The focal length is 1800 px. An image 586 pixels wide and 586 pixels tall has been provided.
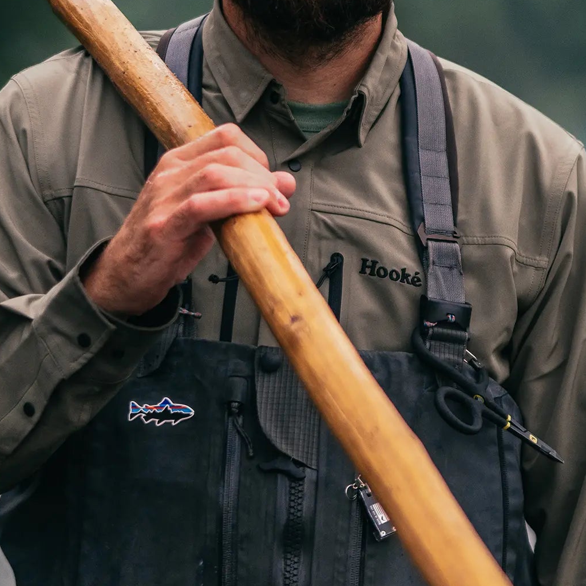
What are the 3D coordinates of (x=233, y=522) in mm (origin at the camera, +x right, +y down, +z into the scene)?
(-75, 287, 2253)

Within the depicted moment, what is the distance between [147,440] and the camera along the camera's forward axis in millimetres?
2307

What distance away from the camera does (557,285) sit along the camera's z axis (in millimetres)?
2447

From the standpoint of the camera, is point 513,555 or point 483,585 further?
point 513,555

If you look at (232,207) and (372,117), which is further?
(372,117)

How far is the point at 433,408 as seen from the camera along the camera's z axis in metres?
2.32

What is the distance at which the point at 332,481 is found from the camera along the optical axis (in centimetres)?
226

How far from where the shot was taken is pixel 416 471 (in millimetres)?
1920

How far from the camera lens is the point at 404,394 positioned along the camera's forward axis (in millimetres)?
2315

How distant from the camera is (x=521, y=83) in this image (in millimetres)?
65377

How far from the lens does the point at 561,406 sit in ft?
8.01

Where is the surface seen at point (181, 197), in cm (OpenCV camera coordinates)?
(-13, -11, 210)

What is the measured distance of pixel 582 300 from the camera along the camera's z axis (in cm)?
245

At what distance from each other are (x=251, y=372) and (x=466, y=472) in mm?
308

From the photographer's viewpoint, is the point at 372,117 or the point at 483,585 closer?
the point at 483,585

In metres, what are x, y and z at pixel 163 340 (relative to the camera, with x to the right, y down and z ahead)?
(-0.17, 0.06, 2.32)

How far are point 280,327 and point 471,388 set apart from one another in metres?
0.39

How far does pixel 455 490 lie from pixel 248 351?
1.05 feet

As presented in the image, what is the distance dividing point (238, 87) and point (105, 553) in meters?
0.66

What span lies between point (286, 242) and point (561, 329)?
47cm

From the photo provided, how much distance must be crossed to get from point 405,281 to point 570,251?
0.24 m
